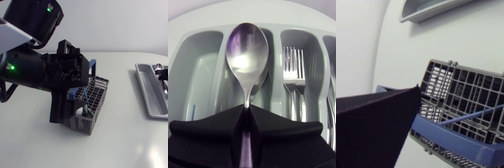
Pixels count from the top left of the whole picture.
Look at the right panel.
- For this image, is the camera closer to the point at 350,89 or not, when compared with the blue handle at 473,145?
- no
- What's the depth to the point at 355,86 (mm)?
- approximately 773 millimetres
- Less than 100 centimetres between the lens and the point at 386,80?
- yes
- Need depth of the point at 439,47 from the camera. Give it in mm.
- approximately 518 millimetres
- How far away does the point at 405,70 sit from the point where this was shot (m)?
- approximately 0.621 metres
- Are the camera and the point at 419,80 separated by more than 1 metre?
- no
